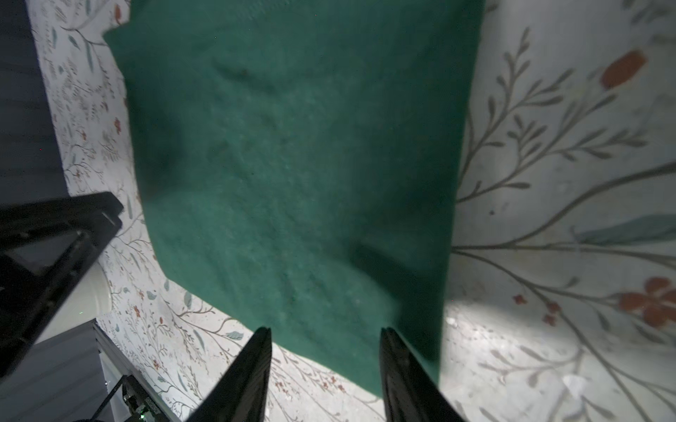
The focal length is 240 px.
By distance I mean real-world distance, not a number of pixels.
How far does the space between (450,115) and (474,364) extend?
0.103 meters

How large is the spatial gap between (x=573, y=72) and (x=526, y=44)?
0.016m

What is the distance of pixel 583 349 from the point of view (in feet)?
0.282

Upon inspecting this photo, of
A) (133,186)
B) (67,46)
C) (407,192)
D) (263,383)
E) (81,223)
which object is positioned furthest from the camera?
(67,46)

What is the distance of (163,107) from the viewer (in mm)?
159

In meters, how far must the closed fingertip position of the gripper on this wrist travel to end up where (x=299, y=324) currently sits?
0.057

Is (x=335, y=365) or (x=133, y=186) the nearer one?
(x=335, y=365)

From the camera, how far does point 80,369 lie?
0.545m

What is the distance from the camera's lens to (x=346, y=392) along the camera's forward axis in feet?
0.502

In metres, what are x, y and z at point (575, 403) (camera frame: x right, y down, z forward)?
(0.095, 0.070, 0.090)

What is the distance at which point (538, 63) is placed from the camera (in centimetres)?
7.9

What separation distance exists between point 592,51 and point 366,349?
14.4 cm

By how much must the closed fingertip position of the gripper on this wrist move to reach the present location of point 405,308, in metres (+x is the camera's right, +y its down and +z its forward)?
(0.039, -0.004, 0.020)

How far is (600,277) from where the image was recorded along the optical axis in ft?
0.264

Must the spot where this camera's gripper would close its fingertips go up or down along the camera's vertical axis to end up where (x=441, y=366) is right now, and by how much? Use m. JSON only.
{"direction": "down", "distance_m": 0.024}

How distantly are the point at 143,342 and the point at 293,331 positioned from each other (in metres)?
0.352

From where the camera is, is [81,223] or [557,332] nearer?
[557,332]

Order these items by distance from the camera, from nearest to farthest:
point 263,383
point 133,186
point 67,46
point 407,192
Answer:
1. point 263,383
2. point 407,192
3. point 133,186
4. point 67,46

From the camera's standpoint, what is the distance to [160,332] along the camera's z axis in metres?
0.315

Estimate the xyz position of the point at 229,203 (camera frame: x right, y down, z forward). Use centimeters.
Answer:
(-5.7, -0.1, 14.1)

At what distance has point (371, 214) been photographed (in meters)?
0.111

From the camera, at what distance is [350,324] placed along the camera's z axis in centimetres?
13.0

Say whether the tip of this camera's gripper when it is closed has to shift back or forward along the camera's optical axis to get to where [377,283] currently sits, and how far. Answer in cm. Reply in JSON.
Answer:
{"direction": "forward", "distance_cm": 2.5}

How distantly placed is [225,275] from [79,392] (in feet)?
2.358

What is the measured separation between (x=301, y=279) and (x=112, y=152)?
316 millimetres

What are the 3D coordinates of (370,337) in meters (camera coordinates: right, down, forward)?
(0.024, 0.066, 0.126)

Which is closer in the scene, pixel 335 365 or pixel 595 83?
pixel 595 83
